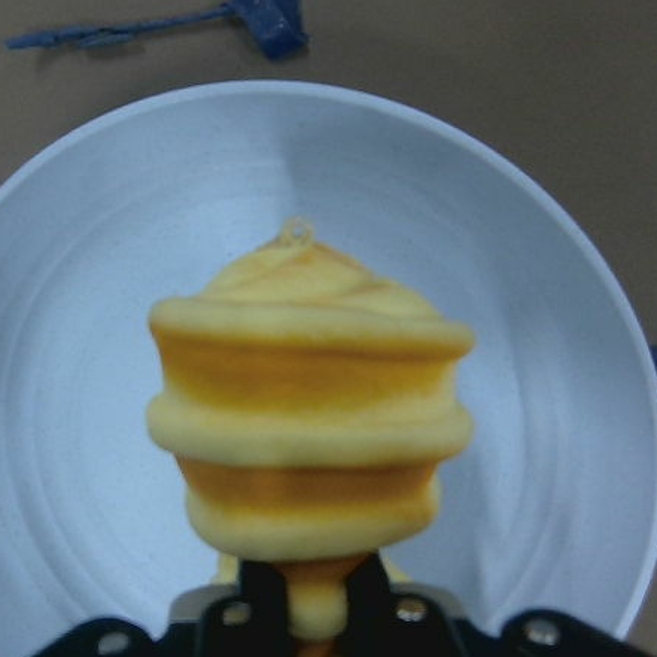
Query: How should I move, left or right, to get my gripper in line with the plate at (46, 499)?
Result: left
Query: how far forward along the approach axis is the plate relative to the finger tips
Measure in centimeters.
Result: 5.4
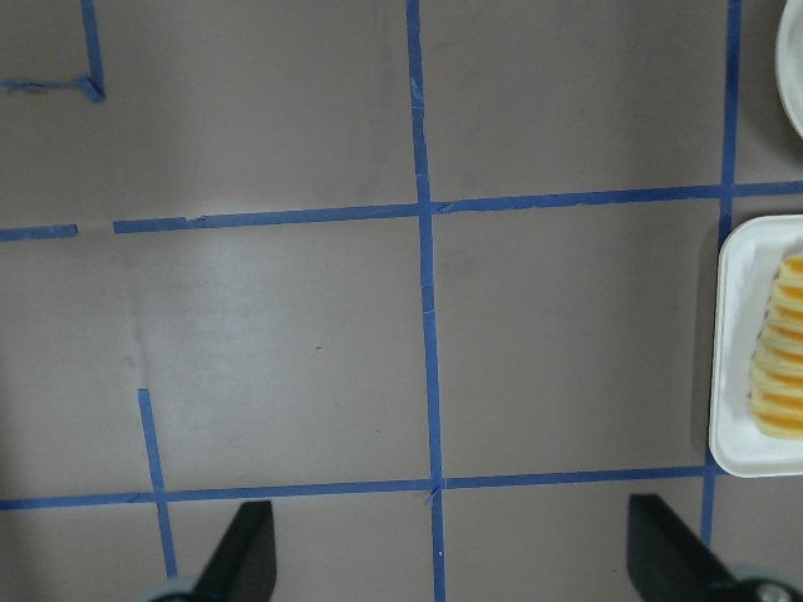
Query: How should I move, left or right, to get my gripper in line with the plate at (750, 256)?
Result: right
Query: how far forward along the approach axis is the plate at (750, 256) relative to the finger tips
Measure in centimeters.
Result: 31.3
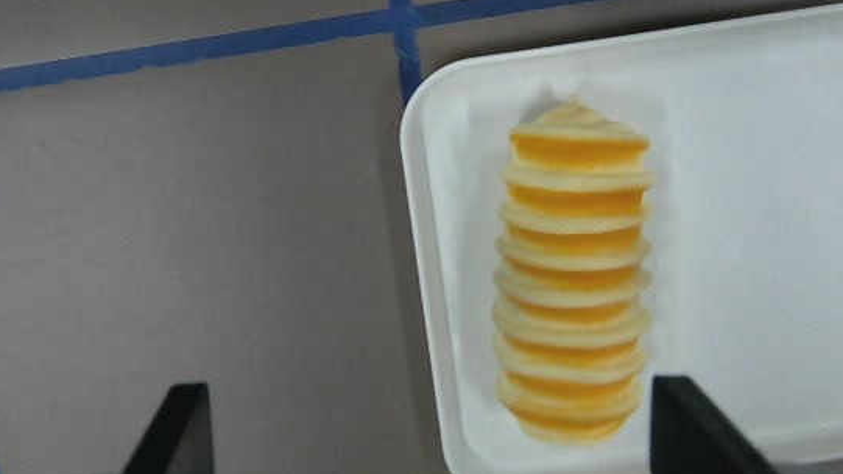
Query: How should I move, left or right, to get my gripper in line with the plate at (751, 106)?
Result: right
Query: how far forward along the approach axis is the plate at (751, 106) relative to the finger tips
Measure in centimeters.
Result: 17.1
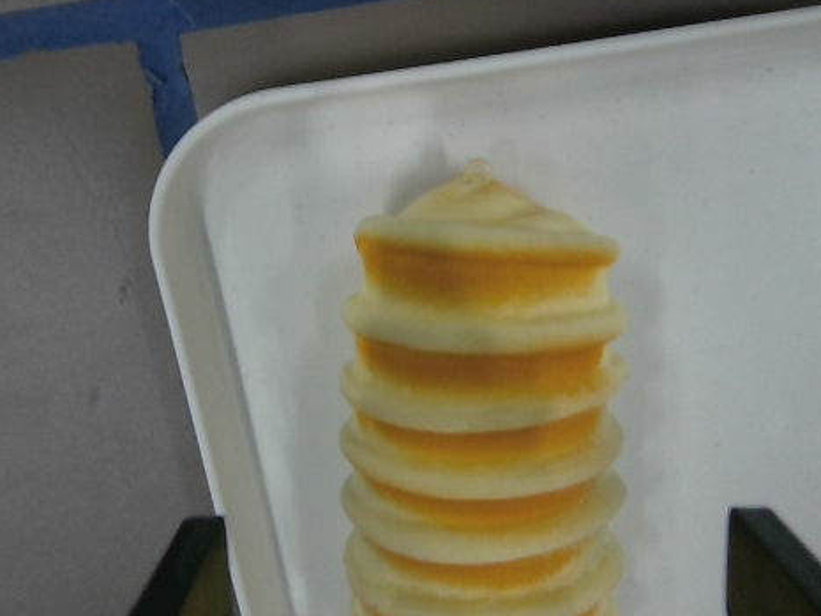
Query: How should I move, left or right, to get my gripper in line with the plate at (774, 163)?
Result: right
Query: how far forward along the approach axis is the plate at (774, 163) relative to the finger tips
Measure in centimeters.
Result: 4.7
